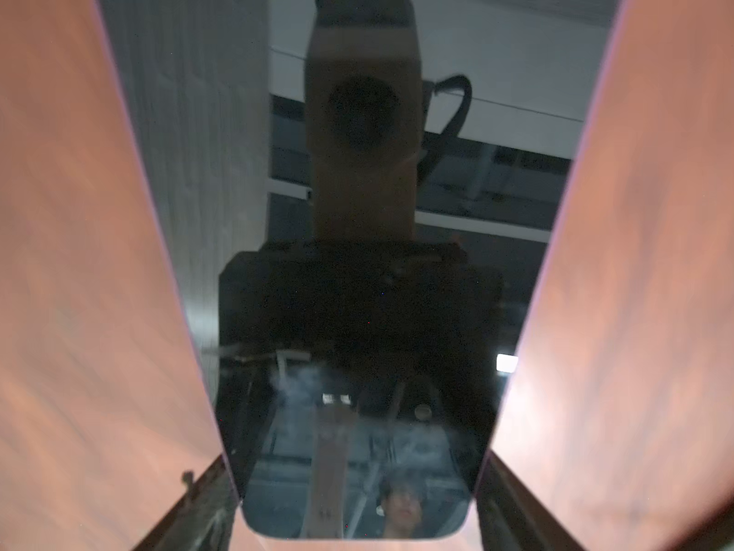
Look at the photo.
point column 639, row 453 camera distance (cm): 9.9
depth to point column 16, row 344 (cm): 8.0
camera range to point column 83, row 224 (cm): 6.7
